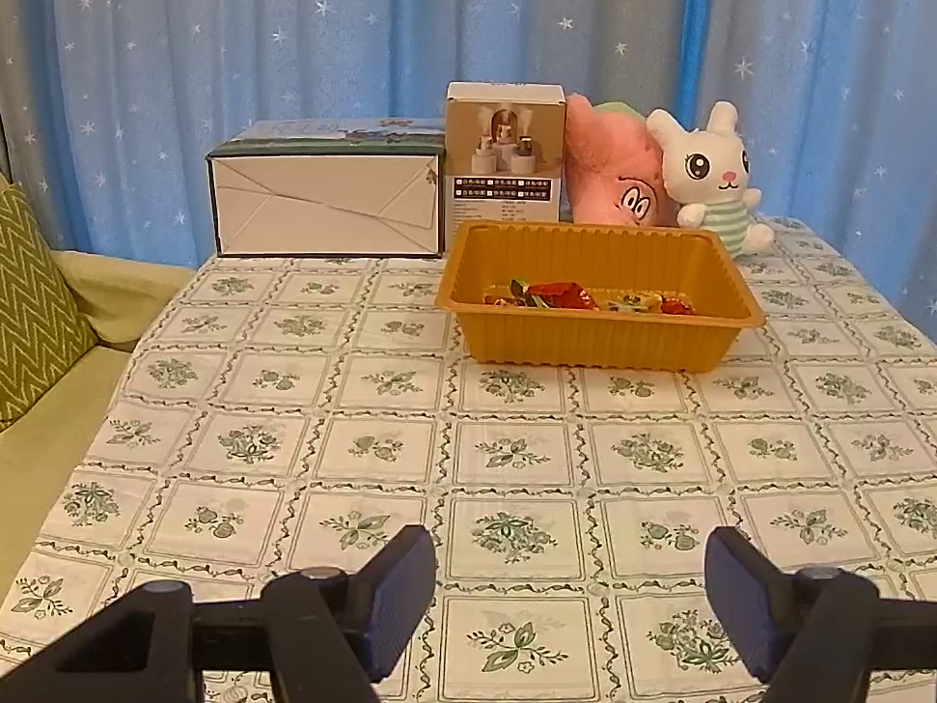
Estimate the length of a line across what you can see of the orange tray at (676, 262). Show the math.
Physical size ≈ 27.5 cm
Opposite edges: (439, 289), (757, 304)
Size in the image = √((757 - 439)² + (304 - 289)²) = 318 px
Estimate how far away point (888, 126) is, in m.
0.99
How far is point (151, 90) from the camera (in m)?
1.12
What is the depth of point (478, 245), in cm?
74.0
